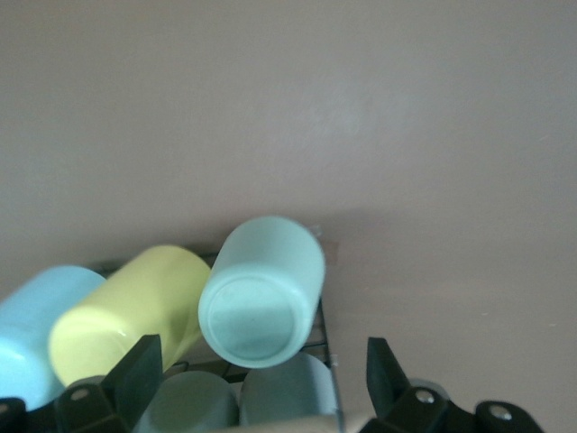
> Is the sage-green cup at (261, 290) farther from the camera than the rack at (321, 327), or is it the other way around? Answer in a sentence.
The more distant is the rack.
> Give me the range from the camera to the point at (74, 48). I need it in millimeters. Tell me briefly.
Estimated at 314mm.
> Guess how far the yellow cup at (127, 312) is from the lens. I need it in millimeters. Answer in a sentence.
It's about 186mm away.
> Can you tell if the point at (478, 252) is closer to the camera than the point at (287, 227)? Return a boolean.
False
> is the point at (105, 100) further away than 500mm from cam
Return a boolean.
False
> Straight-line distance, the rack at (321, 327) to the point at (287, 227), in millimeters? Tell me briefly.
Roughly 157mm in a straight line.
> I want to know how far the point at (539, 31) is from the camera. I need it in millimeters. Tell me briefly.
312mm from the camera.
